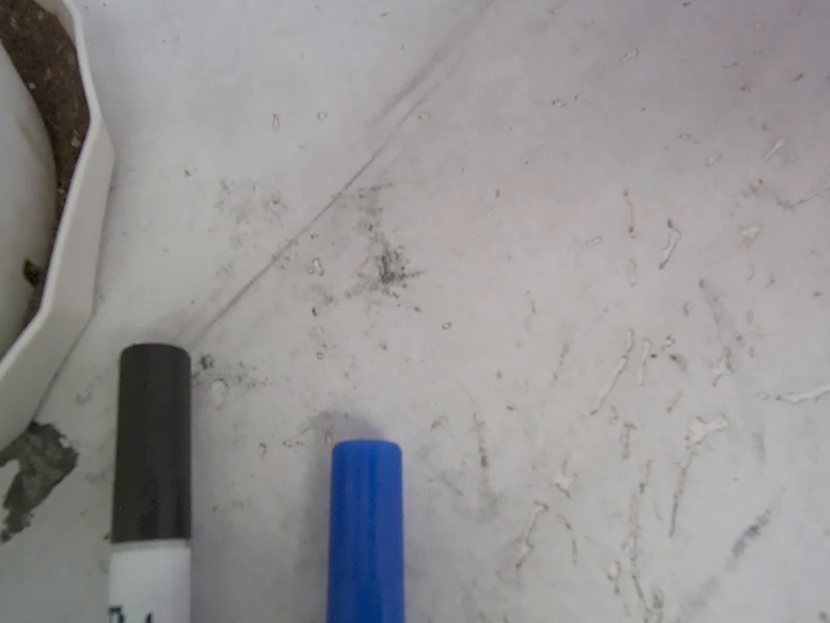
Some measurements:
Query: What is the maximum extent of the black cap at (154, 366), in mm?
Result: around 33 mm
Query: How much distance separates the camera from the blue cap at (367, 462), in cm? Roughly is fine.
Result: around 10 cm
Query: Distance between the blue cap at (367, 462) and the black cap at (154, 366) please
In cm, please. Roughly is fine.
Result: around 4 cm
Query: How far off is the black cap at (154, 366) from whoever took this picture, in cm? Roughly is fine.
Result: around 10 cm
